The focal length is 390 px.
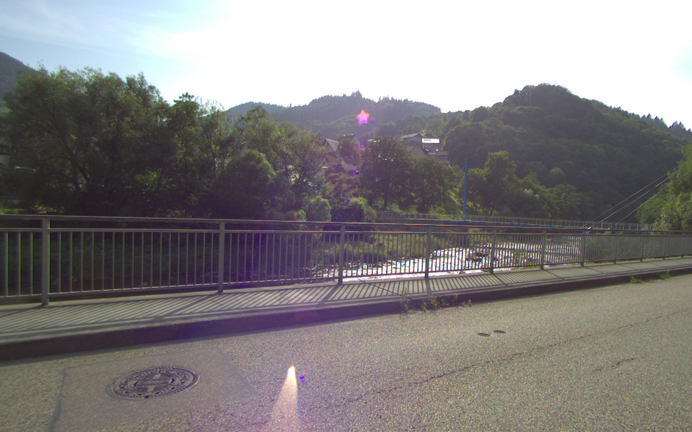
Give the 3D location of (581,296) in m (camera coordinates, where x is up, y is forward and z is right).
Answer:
(-1.67, 8.42, 5.01)

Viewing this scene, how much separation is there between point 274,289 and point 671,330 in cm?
610

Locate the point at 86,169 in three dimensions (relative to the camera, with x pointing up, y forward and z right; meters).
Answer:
(4.33, 37.72, -25.19)

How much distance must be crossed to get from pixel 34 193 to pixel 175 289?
39.2 m

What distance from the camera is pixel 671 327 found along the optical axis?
6062 millimetres

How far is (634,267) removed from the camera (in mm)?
12515

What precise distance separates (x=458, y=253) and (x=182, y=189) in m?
38.6

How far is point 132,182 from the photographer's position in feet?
153

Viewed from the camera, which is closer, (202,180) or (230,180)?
(230,180)

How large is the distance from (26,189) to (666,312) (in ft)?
146

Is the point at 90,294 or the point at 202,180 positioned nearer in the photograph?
the point at 90,294

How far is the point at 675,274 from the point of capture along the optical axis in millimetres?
12897

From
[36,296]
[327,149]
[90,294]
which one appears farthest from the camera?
[327,149]

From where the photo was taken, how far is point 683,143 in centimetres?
5731

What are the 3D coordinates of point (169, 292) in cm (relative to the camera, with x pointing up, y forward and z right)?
(-118, 624, -284)

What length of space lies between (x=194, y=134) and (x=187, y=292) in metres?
38.6

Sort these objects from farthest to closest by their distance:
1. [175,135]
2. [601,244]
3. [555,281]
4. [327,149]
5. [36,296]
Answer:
[327,149], [175,135], [601,244], [555,281], [36,296]

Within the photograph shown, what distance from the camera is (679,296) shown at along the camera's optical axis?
8.82m

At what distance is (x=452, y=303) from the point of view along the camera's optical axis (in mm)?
7249

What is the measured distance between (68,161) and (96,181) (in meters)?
2.78

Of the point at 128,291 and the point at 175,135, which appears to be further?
the point at 175,135

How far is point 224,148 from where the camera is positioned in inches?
1720

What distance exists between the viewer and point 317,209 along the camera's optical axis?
45.4 meters
